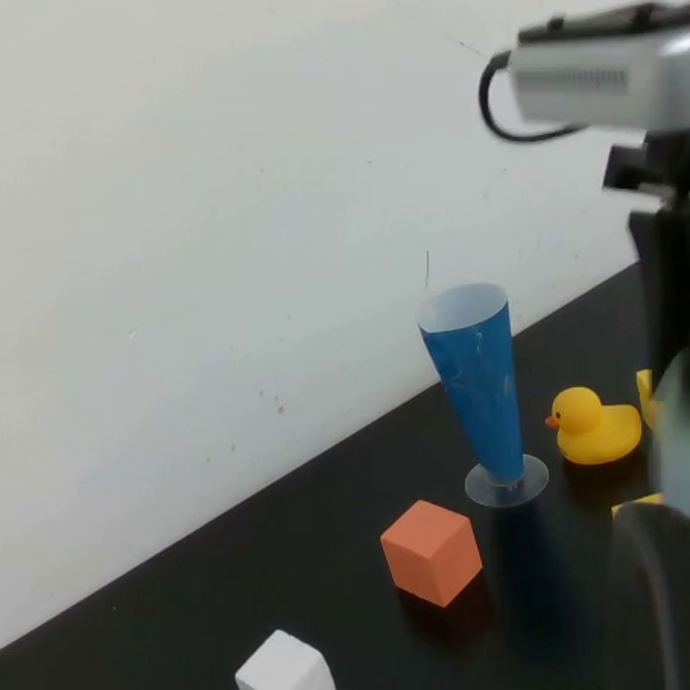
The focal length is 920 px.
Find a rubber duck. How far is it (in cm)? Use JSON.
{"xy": [593, 426], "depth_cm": 57.7}
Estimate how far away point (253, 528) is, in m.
0.63
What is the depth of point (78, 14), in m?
0.54
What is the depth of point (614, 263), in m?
0.84
